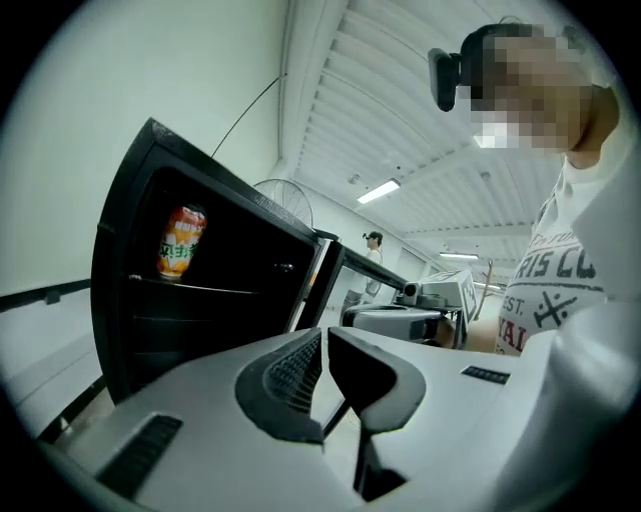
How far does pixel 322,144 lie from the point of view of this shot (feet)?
7.6
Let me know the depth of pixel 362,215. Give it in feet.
13.7
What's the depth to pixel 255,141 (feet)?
4.6
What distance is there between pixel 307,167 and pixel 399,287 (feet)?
11.6
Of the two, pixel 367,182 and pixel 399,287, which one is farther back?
pixel 367,182
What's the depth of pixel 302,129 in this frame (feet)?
6.5
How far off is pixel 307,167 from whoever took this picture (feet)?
10.5
